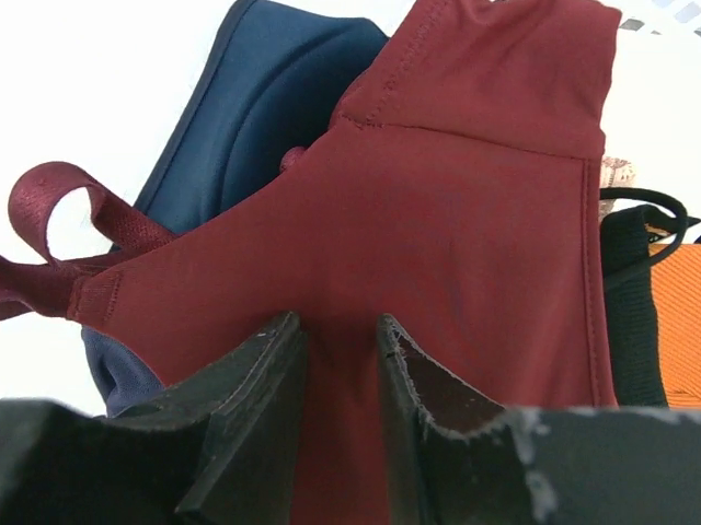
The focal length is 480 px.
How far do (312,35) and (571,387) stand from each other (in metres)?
0.142

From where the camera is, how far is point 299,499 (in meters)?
0.129

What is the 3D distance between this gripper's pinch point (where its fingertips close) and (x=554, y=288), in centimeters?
7.0

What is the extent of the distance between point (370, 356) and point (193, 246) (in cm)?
5.8

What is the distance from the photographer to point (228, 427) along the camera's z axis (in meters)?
0.067

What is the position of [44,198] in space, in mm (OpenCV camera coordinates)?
(-82, -17, 126)

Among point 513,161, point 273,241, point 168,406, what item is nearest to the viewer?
point 168,406

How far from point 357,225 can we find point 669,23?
20.7 centimetres

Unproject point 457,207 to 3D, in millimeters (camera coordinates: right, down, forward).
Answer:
(33, -17, 146)

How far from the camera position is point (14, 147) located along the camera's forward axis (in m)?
0.194

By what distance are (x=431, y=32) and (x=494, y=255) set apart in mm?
72

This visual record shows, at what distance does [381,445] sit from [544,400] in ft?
0.180

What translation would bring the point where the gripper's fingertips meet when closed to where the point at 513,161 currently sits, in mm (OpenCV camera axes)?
(57, -52, 4)

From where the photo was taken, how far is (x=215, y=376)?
0.298 feet

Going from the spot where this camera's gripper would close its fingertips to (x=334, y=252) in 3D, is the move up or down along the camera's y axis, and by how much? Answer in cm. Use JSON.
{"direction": "up", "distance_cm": 2.2}

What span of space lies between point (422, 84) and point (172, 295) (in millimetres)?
96

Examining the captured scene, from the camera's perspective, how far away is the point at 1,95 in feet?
0.637

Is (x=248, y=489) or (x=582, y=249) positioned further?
(x=582, y=249)

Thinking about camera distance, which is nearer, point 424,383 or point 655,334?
point 424,383

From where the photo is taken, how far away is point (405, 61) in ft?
0.478

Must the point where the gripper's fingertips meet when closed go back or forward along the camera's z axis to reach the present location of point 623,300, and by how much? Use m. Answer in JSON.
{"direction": "forward", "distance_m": 0.022}

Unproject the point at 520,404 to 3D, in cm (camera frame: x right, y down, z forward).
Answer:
(5.2, 4.4, 14.4)

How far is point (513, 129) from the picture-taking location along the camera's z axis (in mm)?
154

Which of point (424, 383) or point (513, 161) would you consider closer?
point (424, 383)

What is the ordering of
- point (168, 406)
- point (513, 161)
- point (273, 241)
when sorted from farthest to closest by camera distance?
point (513, 161)
point (273, 241)
point (168, 406)

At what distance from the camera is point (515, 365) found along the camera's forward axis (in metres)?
0.145

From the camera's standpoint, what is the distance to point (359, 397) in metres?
0.135
